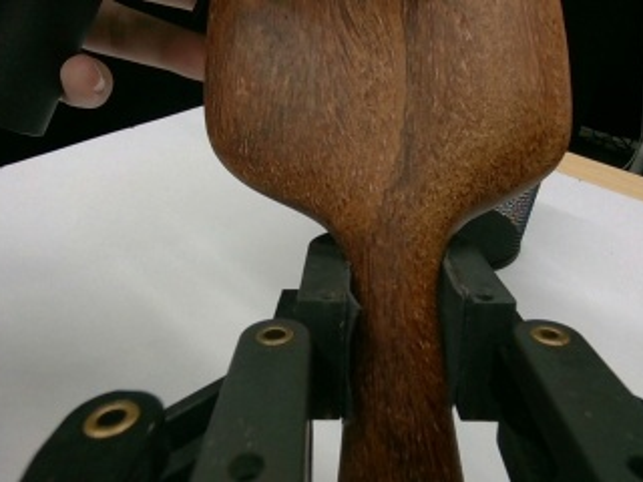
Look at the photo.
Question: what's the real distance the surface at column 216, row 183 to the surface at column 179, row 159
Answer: A straight line from the surface at column 216, row 183 to the surface at column 179, row 159 would be 0.061 metres long.

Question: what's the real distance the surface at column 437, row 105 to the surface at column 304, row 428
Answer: A straight line from the surface at column 437, row 105 to the surface at column 304, row 428 would be 0.067 metres long.

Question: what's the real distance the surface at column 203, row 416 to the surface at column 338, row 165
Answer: A straight line from the surface at column 203, row 416 to the surface at column 338, row 165 would be 0.053 metres long.

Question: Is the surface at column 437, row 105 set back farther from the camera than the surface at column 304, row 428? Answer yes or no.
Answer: yes

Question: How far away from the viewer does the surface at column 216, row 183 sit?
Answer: The surface at column 216, row 183 has a depth from the camera of 0.397 metres.

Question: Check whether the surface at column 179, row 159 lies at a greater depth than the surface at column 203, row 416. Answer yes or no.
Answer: yes

